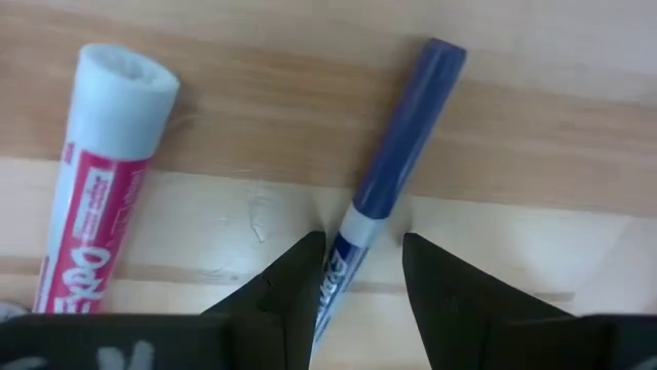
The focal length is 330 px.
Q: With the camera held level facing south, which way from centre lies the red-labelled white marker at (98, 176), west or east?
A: east
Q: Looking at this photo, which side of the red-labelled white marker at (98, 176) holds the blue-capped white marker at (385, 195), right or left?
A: right
